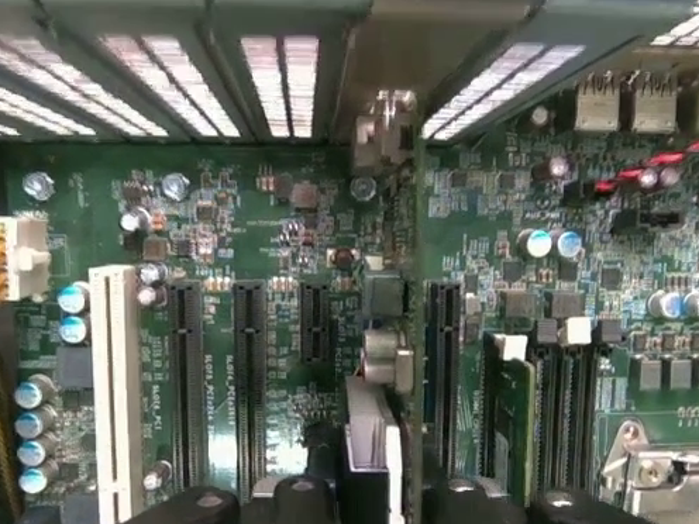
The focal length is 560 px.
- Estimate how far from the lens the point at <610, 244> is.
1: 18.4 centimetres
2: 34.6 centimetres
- 1
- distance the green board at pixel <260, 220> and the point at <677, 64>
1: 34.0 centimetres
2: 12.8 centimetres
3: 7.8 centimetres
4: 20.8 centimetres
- 2
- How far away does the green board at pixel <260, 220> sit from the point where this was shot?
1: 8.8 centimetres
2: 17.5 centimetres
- 2
